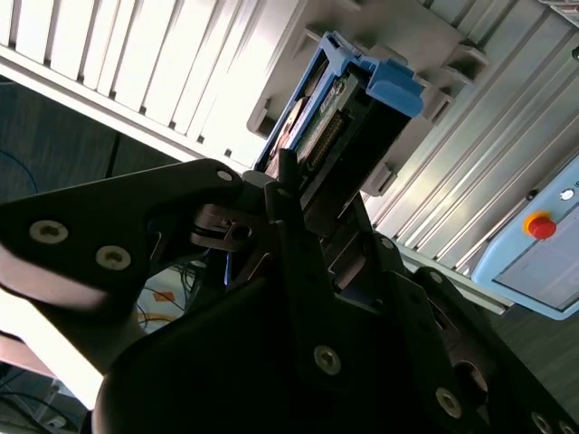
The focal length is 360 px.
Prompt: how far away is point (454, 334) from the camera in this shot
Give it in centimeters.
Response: 10.6

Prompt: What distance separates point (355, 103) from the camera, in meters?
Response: 0.124

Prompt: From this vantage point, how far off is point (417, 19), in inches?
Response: 15.2

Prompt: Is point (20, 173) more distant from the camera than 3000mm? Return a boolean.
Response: false

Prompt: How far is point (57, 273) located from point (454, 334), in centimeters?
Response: 10.3

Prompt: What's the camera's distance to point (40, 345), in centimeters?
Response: 7.0

